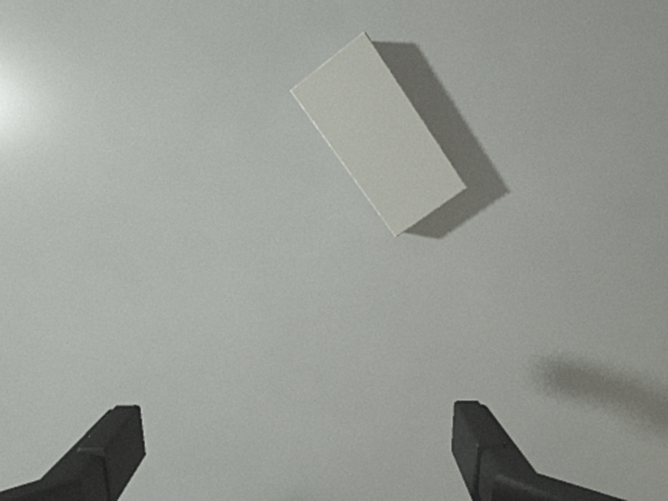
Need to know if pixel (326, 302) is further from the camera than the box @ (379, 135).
Yes
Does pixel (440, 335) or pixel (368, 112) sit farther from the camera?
Pixel (440, 335)
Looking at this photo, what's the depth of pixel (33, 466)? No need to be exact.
27 centimeters
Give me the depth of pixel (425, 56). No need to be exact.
21 centimeters
